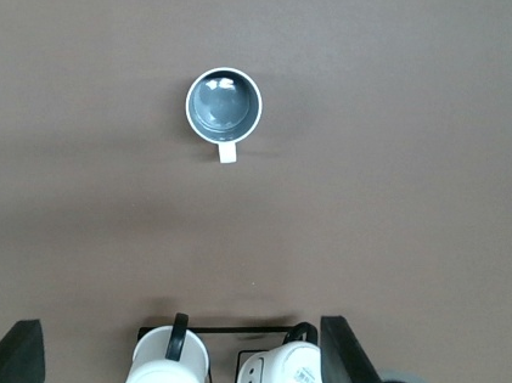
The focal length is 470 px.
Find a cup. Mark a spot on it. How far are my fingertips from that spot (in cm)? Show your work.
Where the fingertips would meet: at (182, 326), depth ~ 16.4 cm
Cup: at (223, 99), depth ~ 59.4 cm
Ahead = object depth - fingertip depth = 59.4 - 16.4 = 43.0 cm
Right of the fingertips ~ 2.3 cm
Down from the fingertips ~ -13.0 cm
Straight-line distance = sqrt(ahead**2 + right**2 + down**2) = sqrt(43.0**2 + 2.3**2 + (-13.0)**2) = 45.0 cm
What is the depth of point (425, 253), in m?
0.64
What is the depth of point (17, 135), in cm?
61.7
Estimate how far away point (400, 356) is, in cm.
66.4
